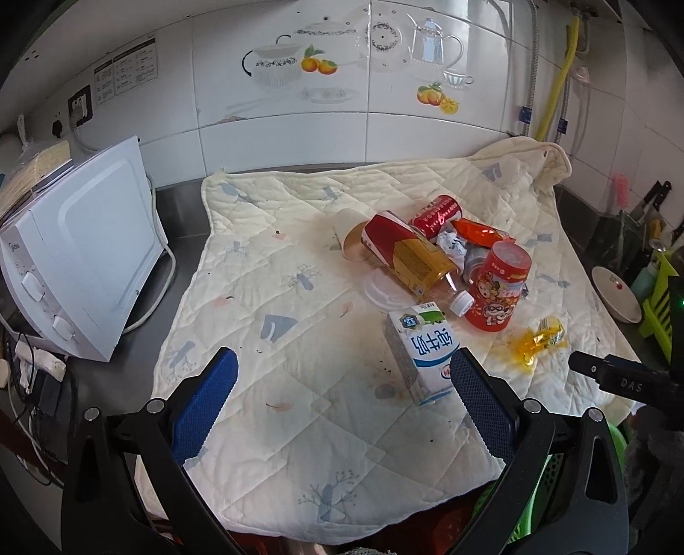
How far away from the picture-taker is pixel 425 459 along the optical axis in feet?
0.671

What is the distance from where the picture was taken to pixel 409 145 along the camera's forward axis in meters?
0.483

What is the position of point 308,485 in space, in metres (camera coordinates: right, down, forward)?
(-0.034, 0.194, 0.186)

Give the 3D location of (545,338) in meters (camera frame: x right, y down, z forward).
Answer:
(0.248, 0.077, 0.249)

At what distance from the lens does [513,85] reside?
39.0 cm

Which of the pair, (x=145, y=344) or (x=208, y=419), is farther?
(x=145, y=344)

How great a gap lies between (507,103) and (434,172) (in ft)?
0.897

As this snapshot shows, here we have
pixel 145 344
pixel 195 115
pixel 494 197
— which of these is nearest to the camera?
pixel 145 344

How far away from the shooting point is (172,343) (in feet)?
0.951

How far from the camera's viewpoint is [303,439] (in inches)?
8.73

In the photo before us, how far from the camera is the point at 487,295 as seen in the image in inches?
11.40

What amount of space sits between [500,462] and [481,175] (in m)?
0.511

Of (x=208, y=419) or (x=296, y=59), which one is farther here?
(x=296, y=59)

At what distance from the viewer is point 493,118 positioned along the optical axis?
451mm

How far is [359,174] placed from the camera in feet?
1.556

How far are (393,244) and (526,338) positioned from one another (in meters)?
0.215

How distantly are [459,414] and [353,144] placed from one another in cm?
48.1

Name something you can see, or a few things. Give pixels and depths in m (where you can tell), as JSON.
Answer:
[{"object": "red snack canister", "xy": [496, 293], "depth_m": 0.279}, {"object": "cream quilted cloth", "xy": [274, 299], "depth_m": 0.362}, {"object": "paper cup", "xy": [349, 239], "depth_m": 0.404}, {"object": "white microwave", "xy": [73, 256]}, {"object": "white milk carton", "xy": [421, 357], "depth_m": 0.250}, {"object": "yellow wrapper", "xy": [539, 344], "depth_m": 0.252}]
